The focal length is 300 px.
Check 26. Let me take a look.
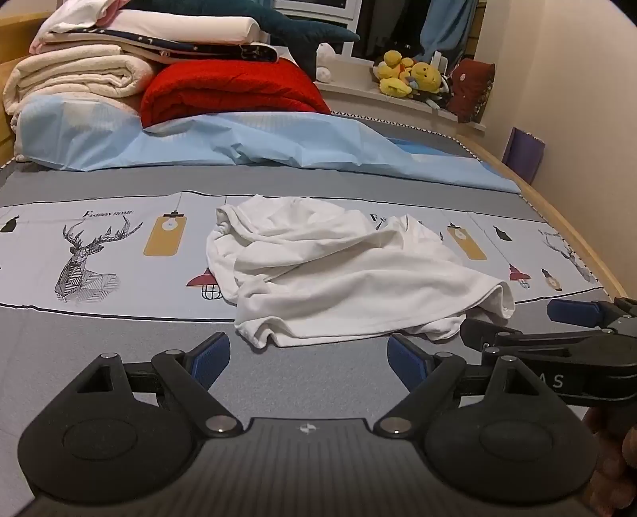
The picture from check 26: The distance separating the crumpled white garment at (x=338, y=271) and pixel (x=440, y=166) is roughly 0.73 m.
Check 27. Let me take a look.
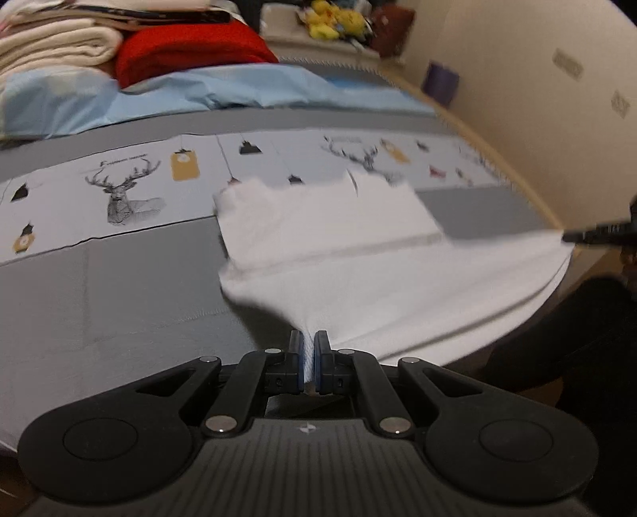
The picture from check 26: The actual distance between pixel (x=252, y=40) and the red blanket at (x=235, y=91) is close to 0.22 m.
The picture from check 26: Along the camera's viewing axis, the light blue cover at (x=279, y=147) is 0.74 m out.
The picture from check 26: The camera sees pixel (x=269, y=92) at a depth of 0.70 m.
